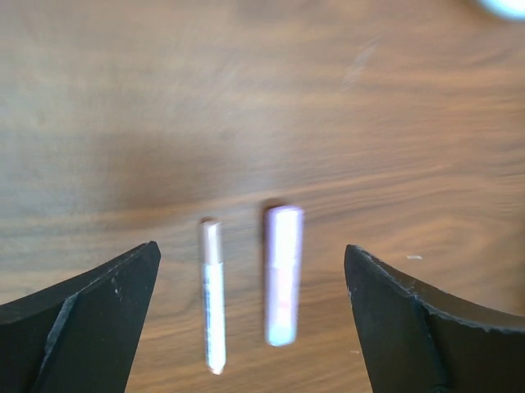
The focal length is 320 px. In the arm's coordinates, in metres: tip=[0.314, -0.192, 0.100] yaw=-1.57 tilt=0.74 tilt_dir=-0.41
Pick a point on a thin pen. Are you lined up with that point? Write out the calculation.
Thin pen: pixel (213, 295)
Spot straight below the gripper: (211, 211)
Offset right in the image ≈ 0.000 m
Offset up in the image ≈ -0.064 m
Image right, in the arm's axes = (cos(yaw), sin(yaw)) = (cos(-1.57), sin(-1.57)) = (0.001, -1.000)
Image up, in the arm's axes = (-sin(yaw), cos(yaw)) = (1.000, 0.001)
Move = offset right × image right + offset up × image up = 0.000 × (0.001, -1.000) + (-0.064) × (1.000, 0.001) = (-0.064, 0.000) m
New position = tip + move = (0.314, -0.192) + (-0.064, 0.000) = (0.250, -0.192) m
Length of the move = √((-0.064)² + 0.000²) = 0.064 m
Lined up (within 0.02 m)? 0.064 ≥ 0.02, so no
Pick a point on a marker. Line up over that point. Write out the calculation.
Marker: pixel (283, 274)
Spot straight below the gripper: (211, 211)
Offset right in the image ≈ 0.052 m
Offset up in the image ≈ -0.051 m
Image right, in the arm's axes = (cos(yaw), sin(yaw)) = (cos(-1.57), sin(-1.57)) = (0.001, -1.000)
Image up, in the arm's axes = (-sin(yaw), cos(yaw)) = (1.000, 0.001)
Move = offset right × image right + offset up × image up = 0.052 × (0.001, -1.000) + (-0.051) × (1.000, 0.001) = (-0.051, -0.052) m
New position = tip + move = (0.314, -0.192) + (-0.051, -0.052) = (0.263, -0.244) m
Length of the move = √((-0.051)² + (-0.052)²) = 0.073 m
Lined up before the move (within 0.02 m)? 0.073 ≥ 0.02, so no
